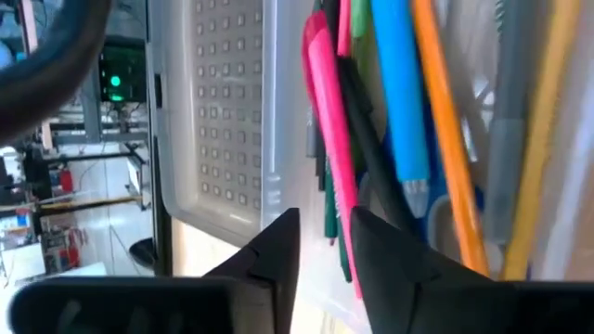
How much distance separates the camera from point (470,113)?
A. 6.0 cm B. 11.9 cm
B
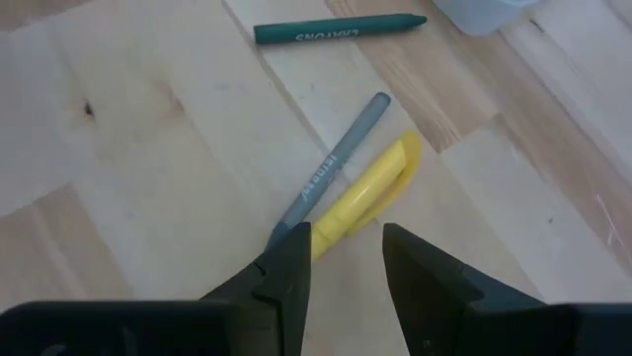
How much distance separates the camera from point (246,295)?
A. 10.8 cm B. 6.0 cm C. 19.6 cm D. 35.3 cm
B
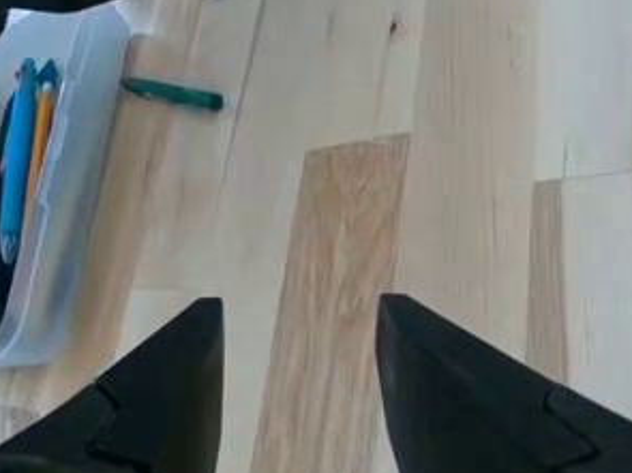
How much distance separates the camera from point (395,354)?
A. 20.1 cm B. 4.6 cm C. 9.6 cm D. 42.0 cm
C
